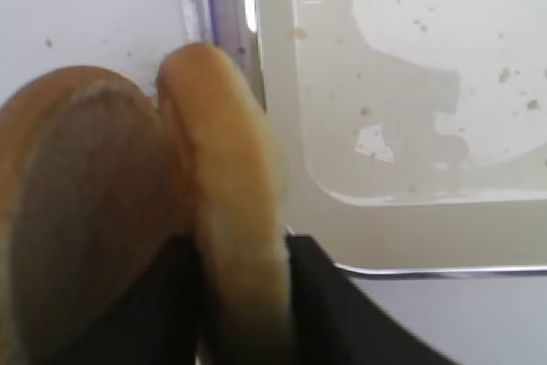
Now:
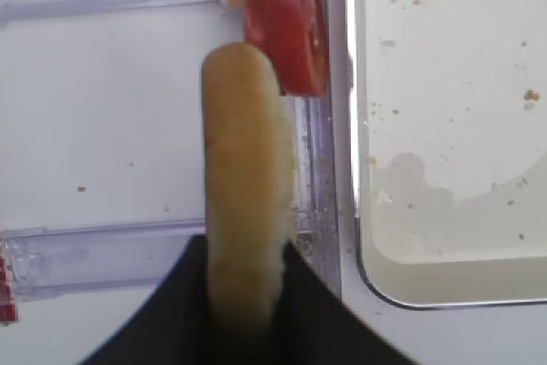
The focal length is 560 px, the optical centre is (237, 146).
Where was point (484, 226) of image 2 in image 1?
[488, 145]
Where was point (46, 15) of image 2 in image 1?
out of view
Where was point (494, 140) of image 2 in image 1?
out of view
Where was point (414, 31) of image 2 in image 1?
out of view
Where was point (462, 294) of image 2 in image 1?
[446, 254]
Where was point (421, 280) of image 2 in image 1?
[380, 232]
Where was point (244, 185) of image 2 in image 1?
moved
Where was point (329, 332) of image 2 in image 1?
on the gripper
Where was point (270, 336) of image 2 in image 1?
on the gripper
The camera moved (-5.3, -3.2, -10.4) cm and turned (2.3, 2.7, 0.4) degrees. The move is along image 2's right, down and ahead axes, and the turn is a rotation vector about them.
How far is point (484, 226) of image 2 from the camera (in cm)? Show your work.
In image 1: (488, 145)
Lens distortion: small
Corrected for the turn = (488, 145) rotated by (-2.3, -2.7, -0.4) degrees = (457, 166)
Disparity in y = 166 - 226 = -60 px
Pixels from centre = 166 - 146 = 20 px
Depth = (focal length * move down - pixels from centre * move ahead) / disparity = (560 * (-3.2) - 20 * (-10.4)) / (-60) = (-1792 - (-208)) / (-60) = -1584 / (-60) = 26.4 cm
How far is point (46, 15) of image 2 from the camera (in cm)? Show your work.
In image 1: out of view, so can't triangulate
Estimated depth ≈ 25.5 cm
